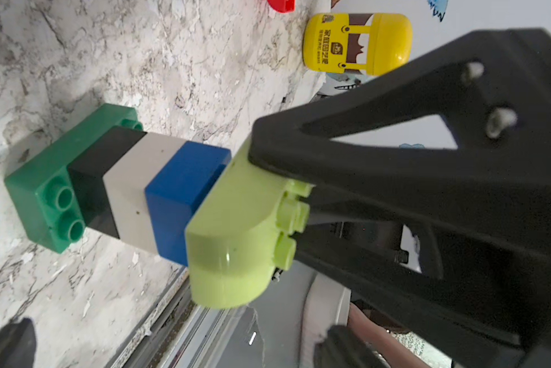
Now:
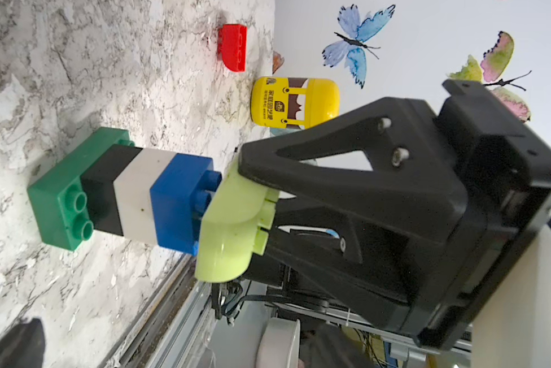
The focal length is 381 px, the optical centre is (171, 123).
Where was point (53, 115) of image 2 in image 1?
[42, 89]
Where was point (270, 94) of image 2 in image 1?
[326, 34]
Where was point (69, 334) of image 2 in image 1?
[84, 320]
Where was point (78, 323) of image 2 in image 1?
[94, 307]
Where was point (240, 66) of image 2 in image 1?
[289, 5]
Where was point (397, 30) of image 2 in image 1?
out of view
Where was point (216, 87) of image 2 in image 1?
[259, 32]
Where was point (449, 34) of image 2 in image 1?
out of view
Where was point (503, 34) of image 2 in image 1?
out of view
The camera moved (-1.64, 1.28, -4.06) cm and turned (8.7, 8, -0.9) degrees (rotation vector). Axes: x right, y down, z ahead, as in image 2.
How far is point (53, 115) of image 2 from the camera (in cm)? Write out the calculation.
Same point in image 1: (42, 89)
Lens distortion: small
Corrected for the turn = (42, 89) rotated by (-8.7, -8, 0.9) degrees = (-20, 144)
Shift in x = -20 - 53 = -73 px
Pixels from centre = -20 - 171 = -191 px
Depth = (focal length × move right - pixels from centre × move ahead) / shift = (381 × (-1.64) - (-191) × (-4.06)) / (-73) = (-624.84 - 775.46) / (-73) = -1400.3 / (-73) = 19.2 cm
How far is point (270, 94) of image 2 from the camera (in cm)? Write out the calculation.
Same point in image 1: (326, 34)
Lens distortion: small, but non-square pixels can throw off triangulation
Depth ≈ 56.2 cm
